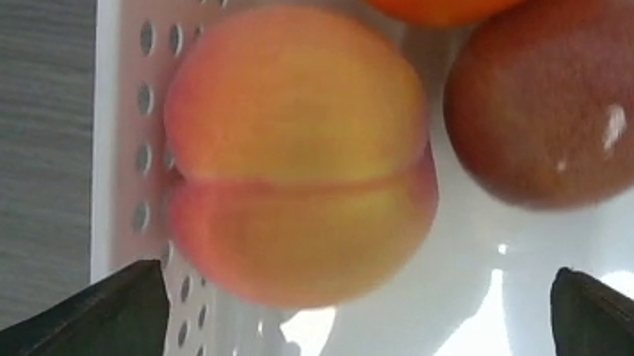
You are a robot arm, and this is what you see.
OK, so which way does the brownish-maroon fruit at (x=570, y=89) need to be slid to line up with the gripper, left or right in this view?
left
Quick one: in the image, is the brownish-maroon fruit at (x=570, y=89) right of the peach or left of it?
right
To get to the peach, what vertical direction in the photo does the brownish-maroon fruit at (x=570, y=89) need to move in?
down
